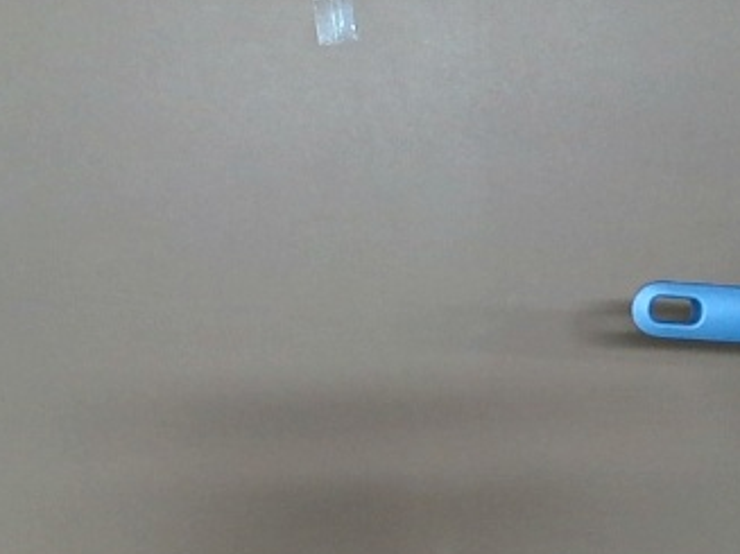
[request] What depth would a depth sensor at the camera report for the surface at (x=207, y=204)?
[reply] 22.1 in
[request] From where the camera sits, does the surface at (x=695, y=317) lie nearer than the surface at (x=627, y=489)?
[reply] Yes
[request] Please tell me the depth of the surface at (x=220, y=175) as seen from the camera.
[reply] 22.0 in
